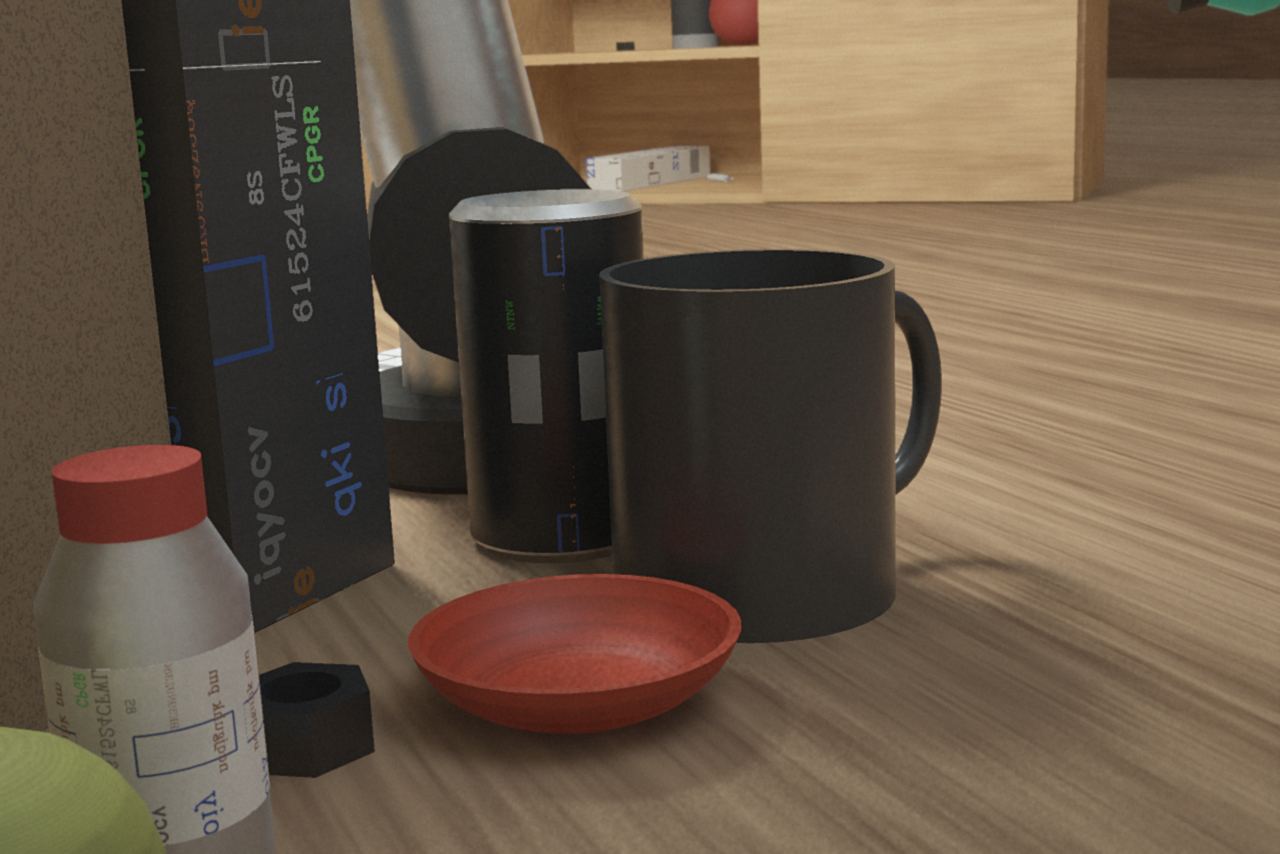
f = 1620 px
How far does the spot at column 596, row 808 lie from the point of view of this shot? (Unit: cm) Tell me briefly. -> Estimated at 38 cm.
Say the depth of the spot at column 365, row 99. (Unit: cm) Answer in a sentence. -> The camera is 64 cm from the spot at column 365, row 99.
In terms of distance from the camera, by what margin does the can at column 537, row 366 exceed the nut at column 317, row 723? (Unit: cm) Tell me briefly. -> 14 cm more distance.
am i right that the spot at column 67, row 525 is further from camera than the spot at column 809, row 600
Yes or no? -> No
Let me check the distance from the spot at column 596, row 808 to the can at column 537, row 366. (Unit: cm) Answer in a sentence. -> It's about 19 cm.
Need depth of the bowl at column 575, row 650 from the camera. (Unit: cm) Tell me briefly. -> Close to 46 cm.
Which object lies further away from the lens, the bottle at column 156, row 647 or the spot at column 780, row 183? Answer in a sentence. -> That's the spot at column 780, row 183.
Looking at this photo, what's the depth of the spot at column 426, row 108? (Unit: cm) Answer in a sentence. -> It's roughly 63 cm from the lens.
